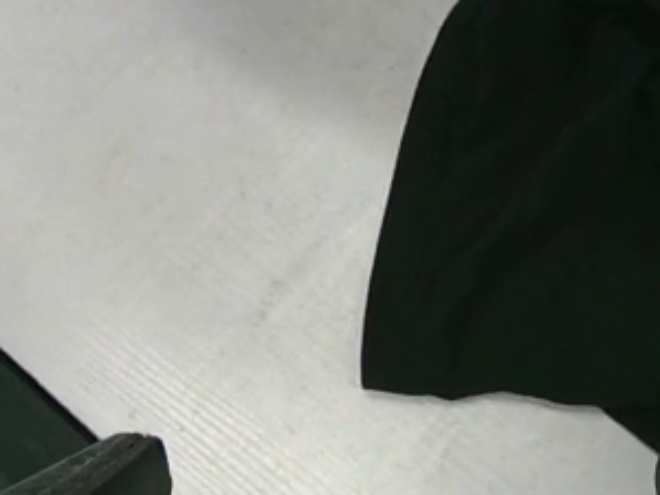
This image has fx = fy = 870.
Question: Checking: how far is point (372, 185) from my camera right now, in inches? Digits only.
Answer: 15.9

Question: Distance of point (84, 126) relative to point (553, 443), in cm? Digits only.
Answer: 27.0

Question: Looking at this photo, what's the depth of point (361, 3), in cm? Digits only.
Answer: 42.6

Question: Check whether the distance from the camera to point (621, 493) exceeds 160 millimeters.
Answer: yes

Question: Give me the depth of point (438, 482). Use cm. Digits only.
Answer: 36.4

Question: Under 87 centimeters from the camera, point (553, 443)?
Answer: yes

